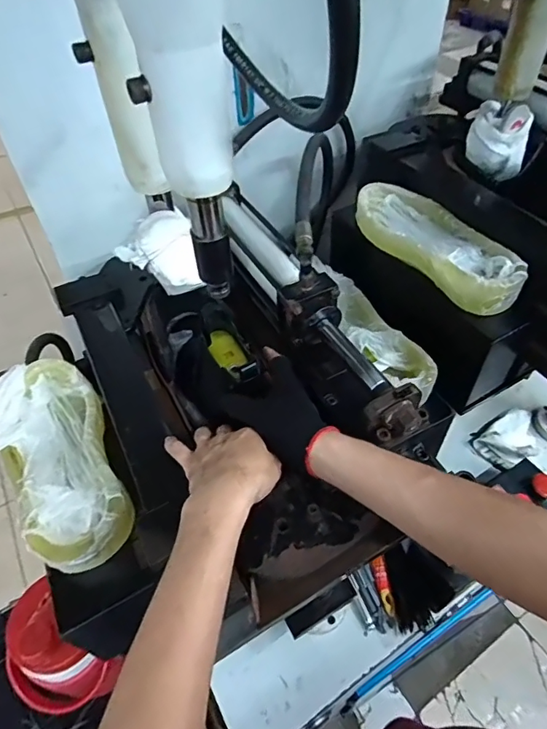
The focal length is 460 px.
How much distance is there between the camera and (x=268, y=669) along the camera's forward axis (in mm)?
635

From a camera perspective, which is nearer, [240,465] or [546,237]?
[240,465]

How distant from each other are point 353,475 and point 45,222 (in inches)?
24.31

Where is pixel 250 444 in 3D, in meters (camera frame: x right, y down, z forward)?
(-0.021, 0.076, 0.452)

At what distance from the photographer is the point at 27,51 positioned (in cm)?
58.5

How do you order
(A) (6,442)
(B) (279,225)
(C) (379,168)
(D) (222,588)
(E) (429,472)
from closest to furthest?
1. (D) (222,588)
2. (E) (429,472)
3. (A) (6,442)
4. (C) (379,168)
5. (B) (279,225)

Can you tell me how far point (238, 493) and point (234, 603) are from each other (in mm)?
109

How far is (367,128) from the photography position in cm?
96.8

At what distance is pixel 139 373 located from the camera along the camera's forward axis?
1.999 ft

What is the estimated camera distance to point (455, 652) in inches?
51.18

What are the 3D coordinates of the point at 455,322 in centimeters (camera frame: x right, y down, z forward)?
(27.0, -6.3, 67.1)

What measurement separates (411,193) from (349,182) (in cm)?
20.2

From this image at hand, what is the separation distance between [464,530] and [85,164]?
0.697m

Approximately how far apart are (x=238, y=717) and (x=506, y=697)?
1032 millimetres

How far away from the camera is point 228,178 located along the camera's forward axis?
0.370m

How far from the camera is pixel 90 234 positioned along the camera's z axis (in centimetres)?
77.0

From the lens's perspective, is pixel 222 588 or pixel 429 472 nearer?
pixel 222 588

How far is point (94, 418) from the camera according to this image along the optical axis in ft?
1.948

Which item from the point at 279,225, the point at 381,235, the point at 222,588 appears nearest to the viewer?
the point at 222,588

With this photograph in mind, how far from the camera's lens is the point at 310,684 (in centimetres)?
63.4

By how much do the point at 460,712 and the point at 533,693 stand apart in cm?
19.8

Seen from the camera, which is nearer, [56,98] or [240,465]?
[240,465]

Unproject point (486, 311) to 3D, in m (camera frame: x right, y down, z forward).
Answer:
(0.275, -0.070, 0.583)
